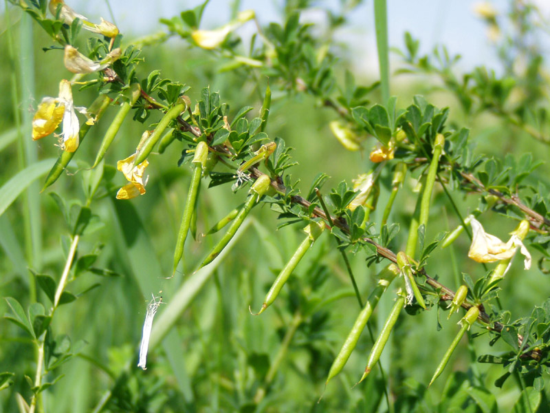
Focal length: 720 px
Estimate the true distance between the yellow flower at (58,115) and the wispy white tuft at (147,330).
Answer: Around 6.4 centimetres.
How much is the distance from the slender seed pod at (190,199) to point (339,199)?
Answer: It's about 4.5 centimetres.
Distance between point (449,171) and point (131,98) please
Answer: My estimate is 10.8 centimetres.
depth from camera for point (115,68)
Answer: Approximately 19.9 centimetres.
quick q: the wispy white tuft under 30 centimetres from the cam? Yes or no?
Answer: Yes
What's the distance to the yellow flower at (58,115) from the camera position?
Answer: The yellow flower at (58,115) sits about 19.7 centimetres away.
